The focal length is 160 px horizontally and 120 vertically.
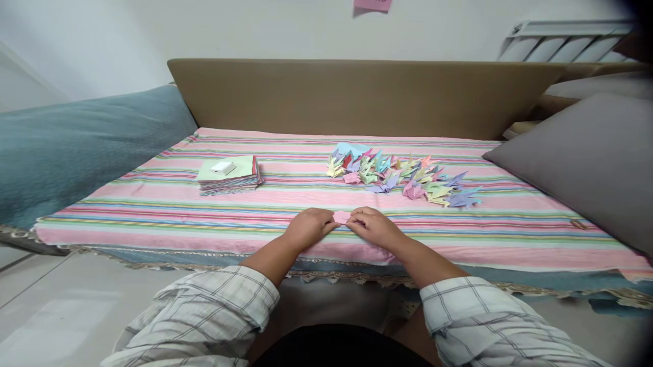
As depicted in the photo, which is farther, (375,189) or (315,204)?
(375,189)

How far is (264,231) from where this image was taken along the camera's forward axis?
34.9cm

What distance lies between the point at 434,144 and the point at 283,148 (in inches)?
25.68

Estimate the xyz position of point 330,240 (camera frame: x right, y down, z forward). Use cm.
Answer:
(2.3, 15.5, 34.1)

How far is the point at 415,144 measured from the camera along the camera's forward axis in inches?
27.89

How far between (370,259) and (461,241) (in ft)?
0.62

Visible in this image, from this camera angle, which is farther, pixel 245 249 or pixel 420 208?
pixel 420 208

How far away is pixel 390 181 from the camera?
459 millimetres

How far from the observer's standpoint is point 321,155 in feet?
2.03

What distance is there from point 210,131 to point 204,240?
28.42 inches

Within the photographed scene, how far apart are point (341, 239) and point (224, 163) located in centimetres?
39.7

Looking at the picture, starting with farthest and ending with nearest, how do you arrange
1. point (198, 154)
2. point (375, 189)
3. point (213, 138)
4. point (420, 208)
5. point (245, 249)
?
point (213, 138), point (198, 154), point (375, 189), point (420, 208), point (245, 249)

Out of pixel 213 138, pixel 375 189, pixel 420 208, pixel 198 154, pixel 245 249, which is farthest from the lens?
pixel 213 138

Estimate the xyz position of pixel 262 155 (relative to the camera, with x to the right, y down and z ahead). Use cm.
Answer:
(-20.9, -14.0, 59.4)

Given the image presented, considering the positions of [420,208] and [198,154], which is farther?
[198,154]

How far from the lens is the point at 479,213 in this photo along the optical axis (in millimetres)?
391

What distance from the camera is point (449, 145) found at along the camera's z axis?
0.71 metres

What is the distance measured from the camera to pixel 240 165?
1.517ft

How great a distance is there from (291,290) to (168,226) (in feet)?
1.69

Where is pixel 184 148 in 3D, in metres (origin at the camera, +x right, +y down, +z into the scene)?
(-0.565, -0.201, 0.681)

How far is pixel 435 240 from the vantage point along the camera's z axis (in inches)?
13.42

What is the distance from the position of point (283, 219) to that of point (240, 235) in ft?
0.32

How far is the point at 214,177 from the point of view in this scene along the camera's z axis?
0.41 m
